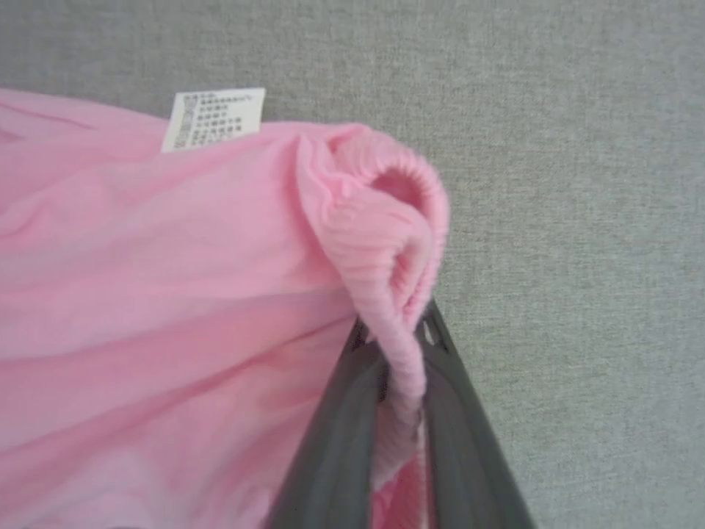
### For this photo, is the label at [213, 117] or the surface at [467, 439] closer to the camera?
the surface at [467, 439]

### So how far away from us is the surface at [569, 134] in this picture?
12.7 centimeters

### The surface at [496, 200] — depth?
12.6 centimeters

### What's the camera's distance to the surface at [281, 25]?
11.8 centimeters

